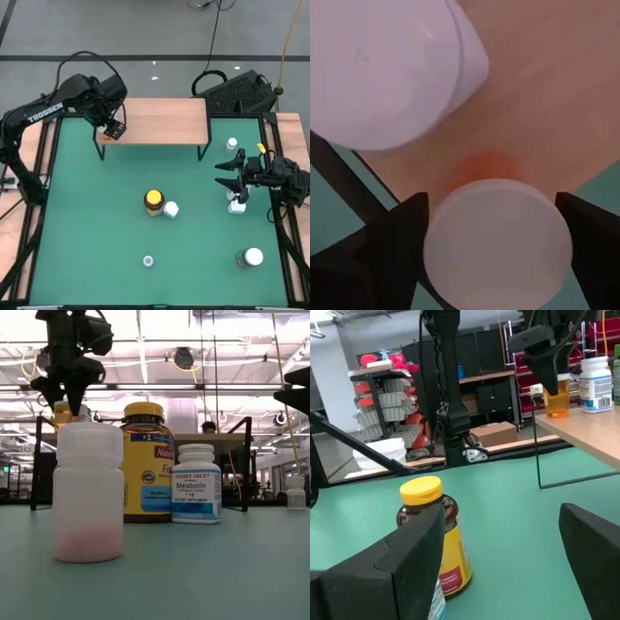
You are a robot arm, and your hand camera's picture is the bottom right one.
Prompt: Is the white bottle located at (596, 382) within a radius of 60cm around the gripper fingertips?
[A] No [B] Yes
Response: [B] Yes

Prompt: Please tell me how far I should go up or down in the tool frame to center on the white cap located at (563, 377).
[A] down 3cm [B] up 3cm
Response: [B] up 3cm

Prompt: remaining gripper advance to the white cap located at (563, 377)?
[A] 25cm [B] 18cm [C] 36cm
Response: [C] 36cm

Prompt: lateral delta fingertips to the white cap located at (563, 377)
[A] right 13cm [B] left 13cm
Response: [A] right 13cm

